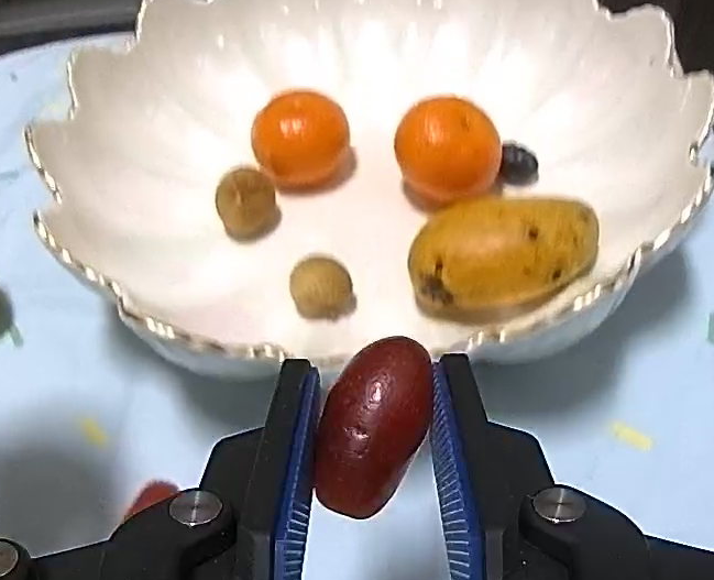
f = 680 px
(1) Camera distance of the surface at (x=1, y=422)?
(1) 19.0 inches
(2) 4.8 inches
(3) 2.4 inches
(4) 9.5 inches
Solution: 4
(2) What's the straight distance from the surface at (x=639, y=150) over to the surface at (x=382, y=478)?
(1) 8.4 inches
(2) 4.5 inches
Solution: 1
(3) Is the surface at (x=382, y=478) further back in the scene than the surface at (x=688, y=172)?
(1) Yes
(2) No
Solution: 2
